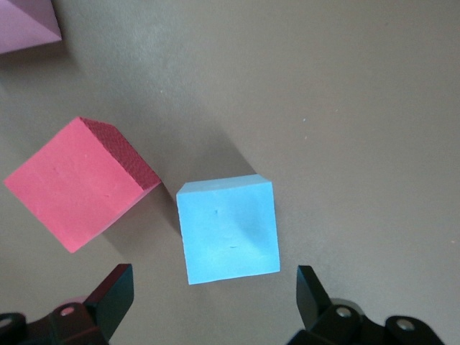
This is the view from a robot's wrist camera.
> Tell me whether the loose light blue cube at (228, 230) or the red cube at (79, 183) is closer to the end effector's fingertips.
the loose light blue cube
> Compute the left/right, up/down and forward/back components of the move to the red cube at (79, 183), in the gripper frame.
left by 3.3 inches, up by 2.2 inches, forward by 0.4 inches
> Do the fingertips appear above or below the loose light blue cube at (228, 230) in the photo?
below
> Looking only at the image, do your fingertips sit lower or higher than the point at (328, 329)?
higher
